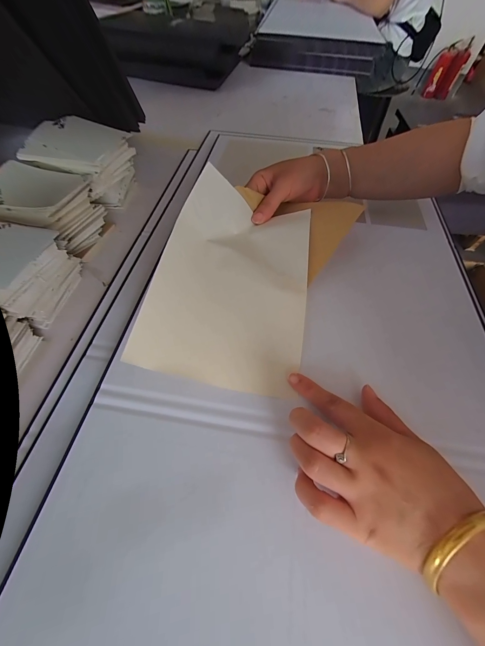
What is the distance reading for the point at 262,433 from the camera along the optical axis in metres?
0.21

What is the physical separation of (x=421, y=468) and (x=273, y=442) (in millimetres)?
103

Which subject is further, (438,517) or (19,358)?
(19,358)

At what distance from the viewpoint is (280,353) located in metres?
0.25

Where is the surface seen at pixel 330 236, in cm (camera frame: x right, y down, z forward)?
(10.2, -10.1, 28.7)

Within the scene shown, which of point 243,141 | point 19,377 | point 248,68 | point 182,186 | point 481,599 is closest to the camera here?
point 481,599

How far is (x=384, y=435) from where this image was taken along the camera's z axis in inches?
7.06

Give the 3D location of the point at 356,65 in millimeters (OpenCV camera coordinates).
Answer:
(344, -779, 749)

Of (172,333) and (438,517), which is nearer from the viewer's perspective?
(438,517)

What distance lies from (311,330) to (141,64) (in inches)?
32.65

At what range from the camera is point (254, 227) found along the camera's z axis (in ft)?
1.04

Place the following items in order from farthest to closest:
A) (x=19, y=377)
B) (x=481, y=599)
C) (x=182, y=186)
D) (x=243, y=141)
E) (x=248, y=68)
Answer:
(x=248, y=68)
(x=243, y=141)
(x=182, y=186)
(x=19, y=377)
(x=481, y=599)

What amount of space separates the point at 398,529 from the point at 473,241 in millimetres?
1836

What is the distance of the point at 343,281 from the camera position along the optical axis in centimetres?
31.1

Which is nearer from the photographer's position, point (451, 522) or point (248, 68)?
point (451, 522)

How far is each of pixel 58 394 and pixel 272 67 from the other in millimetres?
1065

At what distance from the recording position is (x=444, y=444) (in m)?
0.21

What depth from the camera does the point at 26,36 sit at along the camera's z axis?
30.1 centimetres

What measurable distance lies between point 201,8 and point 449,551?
165.9 cm

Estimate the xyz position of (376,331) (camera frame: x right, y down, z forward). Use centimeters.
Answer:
(15.7, 1.0, 29.0)

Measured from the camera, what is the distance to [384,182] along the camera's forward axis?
0.34 meters

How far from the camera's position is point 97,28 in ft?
1.17

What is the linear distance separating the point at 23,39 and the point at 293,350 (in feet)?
1.64
